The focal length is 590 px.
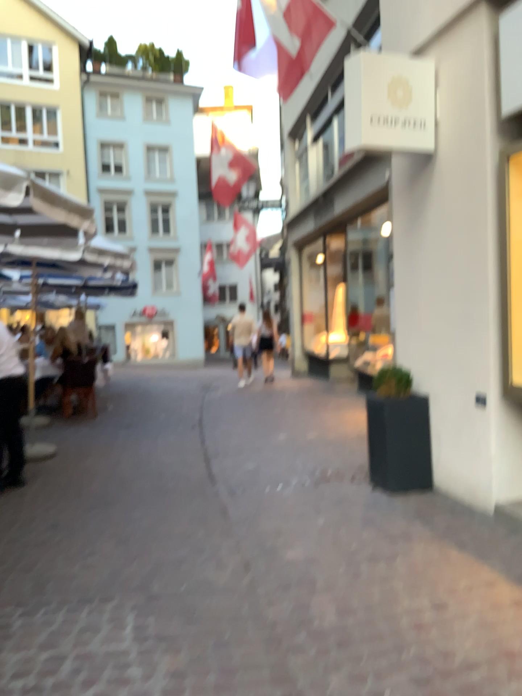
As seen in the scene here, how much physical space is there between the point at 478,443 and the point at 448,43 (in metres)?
2.63

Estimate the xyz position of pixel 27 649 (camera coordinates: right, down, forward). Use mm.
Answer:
(-942, 1252, 2373)

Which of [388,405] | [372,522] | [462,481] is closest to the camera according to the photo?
[372,522]

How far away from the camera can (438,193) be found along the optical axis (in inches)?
159

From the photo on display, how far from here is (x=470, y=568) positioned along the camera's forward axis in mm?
2953

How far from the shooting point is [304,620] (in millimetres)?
2592

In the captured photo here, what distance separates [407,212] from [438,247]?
54cm

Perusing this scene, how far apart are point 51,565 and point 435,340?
9.50 ft

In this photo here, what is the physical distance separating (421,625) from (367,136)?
2.89 metres

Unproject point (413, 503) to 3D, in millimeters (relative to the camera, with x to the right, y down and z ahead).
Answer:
(1043, 1106, 3986)

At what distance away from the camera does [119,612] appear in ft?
8.79

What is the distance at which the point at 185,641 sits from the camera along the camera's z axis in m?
2.44

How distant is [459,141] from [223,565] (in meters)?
2.95

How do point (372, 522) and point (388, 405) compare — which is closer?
point (372, 522)

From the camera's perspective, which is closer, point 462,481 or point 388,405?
point 462,481

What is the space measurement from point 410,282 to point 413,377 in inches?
29.8

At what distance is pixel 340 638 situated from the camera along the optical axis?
2.43 metres

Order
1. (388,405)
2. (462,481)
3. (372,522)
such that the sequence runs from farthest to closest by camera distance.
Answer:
(388,405), (462,481), (372,522)

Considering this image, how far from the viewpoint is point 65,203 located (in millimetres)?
3029

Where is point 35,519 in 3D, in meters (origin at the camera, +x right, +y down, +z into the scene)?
(-1.50, 1.19, 3.91)

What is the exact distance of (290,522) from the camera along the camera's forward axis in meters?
3.76

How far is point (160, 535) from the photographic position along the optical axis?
141 inches
